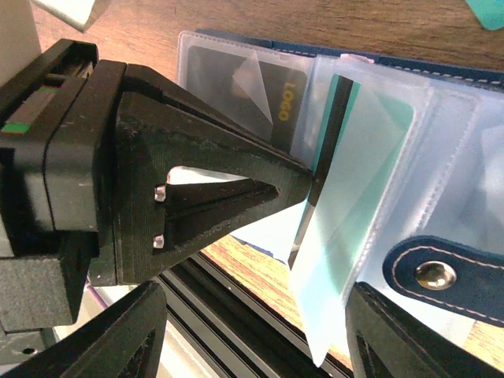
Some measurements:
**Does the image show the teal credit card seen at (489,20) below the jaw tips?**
Nope.

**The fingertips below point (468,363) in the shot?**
Nope.

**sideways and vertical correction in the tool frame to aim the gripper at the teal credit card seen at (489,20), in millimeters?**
The gripper should go 64 millimeters right and 78 millimeters up.

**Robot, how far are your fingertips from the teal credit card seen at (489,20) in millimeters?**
roughly 104 millimeters

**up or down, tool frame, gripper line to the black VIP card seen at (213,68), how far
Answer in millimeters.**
I'd say 62 millimeters up.

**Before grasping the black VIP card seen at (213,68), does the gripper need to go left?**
Yep

